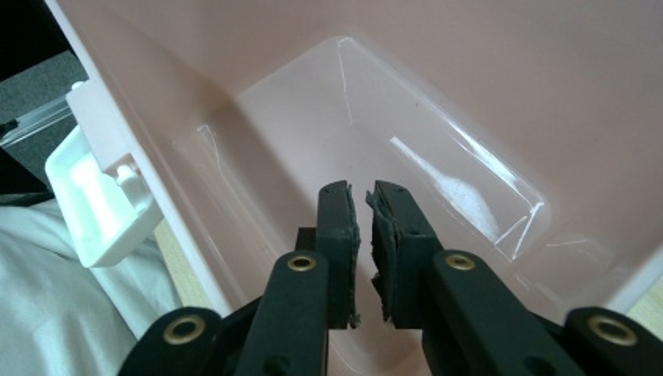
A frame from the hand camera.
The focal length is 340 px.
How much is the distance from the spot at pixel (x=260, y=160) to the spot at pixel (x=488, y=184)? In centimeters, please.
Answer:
I get 14.8 cm.
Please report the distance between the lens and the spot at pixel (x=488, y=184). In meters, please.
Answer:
About 0.208 m from the camera.
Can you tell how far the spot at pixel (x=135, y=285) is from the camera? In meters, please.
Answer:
About 0.231 m.
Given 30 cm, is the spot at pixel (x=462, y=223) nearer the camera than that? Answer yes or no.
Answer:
Yes
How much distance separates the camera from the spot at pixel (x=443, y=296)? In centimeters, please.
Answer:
About 6.2 cm.
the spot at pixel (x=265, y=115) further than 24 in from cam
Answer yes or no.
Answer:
No
